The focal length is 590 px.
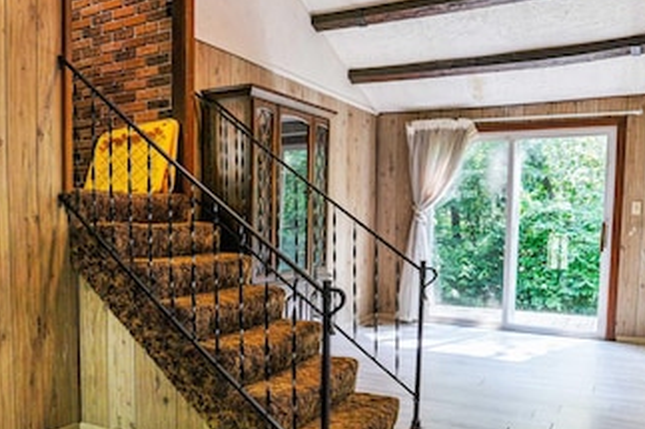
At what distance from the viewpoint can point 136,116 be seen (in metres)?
4.08

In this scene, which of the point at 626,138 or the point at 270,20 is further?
the point at 626,138

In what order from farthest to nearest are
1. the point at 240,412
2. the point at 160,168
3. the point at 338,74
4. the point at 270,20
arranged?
the point at 338,74
the point at 270,20
the point at 160,168
the point at 240,412

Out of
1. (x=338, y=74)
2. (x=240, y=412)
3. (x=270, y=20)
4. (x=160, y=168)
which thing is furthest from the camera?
(x=338, y=74)

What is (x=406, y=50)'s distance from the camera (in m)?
6.01

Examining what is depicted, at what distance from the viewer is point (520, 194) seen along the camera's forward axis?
6.71 m

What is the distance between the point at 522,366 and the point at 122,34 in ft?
13.1

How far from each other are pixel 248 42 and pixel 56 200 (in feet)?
7.45

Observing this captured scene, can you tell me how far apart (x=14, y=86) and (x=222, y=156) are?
144cm

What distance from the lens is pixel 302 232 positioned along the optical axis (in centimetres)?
476

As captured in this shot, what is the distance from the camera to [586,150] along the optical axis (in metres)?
6.49

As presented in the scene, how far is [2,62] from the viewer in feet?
8.97

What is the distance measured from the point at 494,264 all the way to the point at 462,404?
10.5ft

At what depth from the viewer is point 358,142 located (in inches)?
268

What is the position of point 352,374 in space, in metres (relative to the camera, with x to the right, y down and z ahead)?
(0.15, 0.89, 3.24)

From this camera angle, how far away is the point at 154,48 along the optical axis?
405cm

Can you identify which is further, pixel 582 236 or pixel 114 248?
pixel 582 236

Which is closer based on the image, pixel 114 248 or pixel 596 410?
pixel 114 248

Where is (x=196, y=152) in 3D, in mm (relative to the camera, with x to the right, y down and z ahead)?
(-852, -402, 3939)

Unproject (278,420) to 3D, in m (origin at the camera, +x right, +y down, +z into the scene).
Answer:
(-0.20, 0.90, 2.51)

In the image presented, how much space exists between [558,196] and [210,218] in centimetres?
414

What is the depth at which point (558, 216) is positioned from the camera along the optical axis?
657 centimetres

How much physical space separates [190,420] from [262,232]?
1.63 metres
